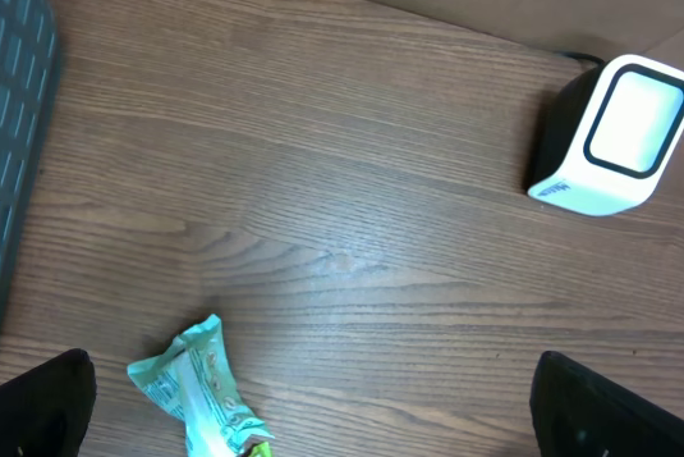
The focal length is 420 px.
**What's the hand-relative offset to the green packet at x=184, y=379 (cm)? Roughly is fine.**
left: 9 centimetres, down: 17 centimetres and forward: 16 centimetres

